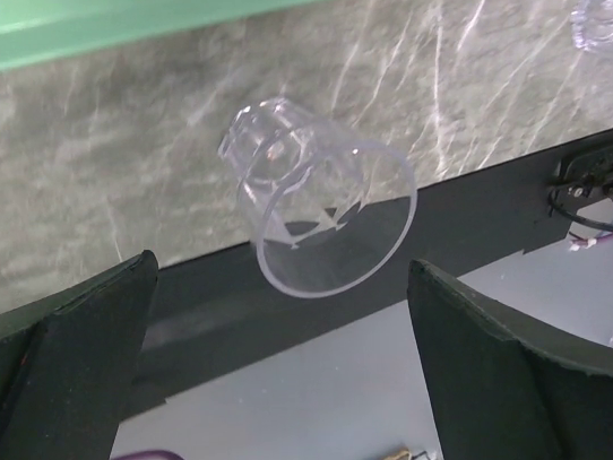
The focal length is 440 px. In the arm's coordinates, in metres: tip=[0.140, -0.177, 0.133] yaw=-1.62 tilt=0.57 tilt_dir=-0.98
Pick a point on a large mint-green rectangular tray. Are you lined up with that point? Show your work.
Large mint-green rectangular tray: pixel (19, 1)
Going straight down, the gripper lands at: (185, 138)
Error right in the image ≈ -0.061 m
Error up in the image ≈ 0.072 m
Image right, in the arm's axes = (cos(yaw), sin(yaw)) = (cos(-1.62), sin(-1.62)) = (-0.049, -0.999)
Image up, in the arm's axes = (-sin(yaw), cos(yaw)) = (0.999, -0.049)
Move = error right · image right + error up · image up = -0.061 · (-0.049, -0.999) + 0.072 · (0.999, -0.049) = (0.075, 0.057) m
Target = tip + move = (0.140, -0.177) + (0.075, 0.057) = (0.215, -0.120) m
Distance to move = √(0.075² + 0.057²) = 0.094 m
Lined up (within 0.02 m)? 0.094 ≥ 0.02, so no
